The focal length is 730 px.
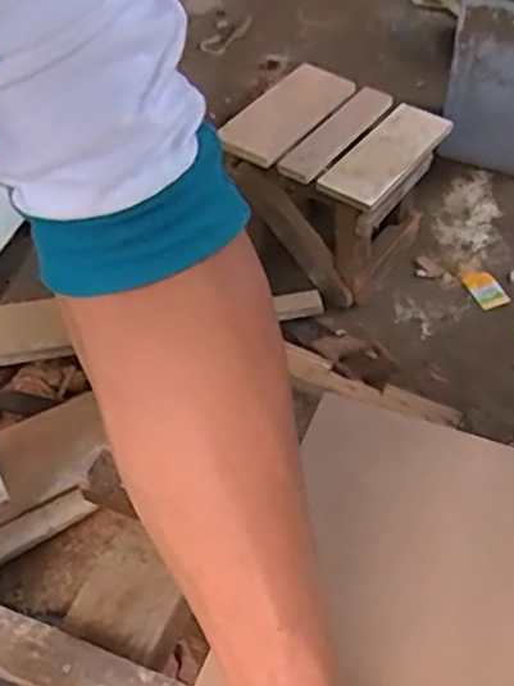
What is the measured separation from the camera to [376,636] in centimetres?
40.7

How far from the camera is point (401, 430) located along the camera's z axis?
484 millimetres

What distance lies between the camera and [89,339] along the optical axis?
0.28 metres

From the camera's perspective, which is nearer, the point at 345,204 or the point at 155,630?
the point at 155,630

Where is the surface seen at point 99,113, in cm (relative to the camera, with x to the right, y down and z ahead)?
(-4.5, -6.7, 22.8)

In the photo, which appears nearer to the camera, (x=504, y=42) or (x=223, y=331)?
(x=223, y=331)

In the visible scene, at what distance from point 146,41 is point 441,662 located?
0.34 m

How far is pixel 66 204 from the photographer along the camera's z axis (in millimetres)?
246

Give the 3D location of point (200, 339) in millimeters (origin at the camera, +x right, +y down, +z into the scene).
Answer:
(-20, -1, 269)

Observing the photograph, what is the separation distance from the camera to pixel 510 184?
155.2 cm

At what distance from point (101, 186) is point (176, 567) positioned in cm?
15.0

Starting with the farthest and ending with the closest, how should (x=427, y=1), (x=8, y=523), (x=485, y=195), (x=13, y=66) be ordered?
(x=427, y=1) > (x=485, y=195) > (x=8, y=523) > (x=13, y=66)

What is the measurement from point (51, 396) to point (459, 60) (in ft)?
3.29

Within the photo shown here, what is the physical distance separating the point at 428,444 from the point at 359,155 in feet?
2.79

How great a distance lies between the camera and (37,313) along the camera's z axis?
1265 mm

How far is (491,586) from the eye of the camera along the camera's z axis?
41.4 centimetres

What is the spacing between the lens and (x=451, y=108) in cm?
154.3

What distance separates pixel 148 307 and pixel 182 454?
2.19 inches

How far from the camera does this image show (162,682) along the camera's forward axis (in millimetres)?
397

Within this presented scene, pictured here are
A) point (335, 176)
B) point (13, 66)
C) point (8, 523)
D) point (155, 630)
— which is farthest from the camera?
point (335, 176)

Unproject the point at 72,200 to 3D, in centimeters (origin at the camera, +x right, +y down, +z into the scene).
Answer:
(-5.8, -4.4, 24.4)

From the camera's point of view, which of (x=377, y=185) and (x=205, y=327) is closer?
(x=205, y=327)
